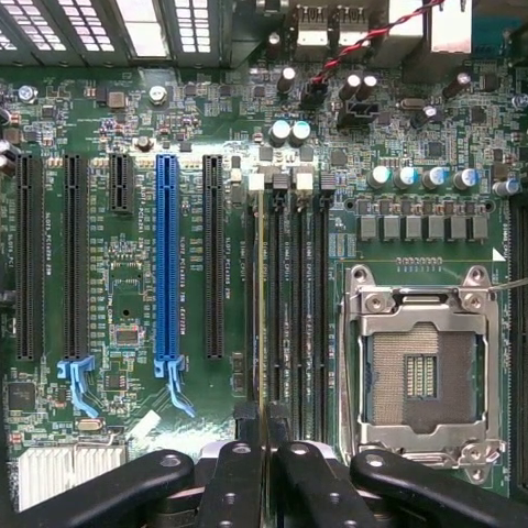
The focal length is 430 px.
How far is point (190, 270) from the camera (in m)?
0.197
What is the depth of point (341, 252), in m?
0.200
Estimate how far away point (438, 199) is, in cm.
20.2
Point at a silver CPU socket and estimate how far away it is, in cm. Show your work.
Position in the image: (421, 400)
Opposite edges: (349, 376), (498, 371)
Apparent size = √((498 − 349)² + (376 − 371)²) = 149 px
Physical size ≈ 7.1 cm
Depth = focal length × physical size / apparent size = 430 × 7.1 / 149 = 20.5 cm
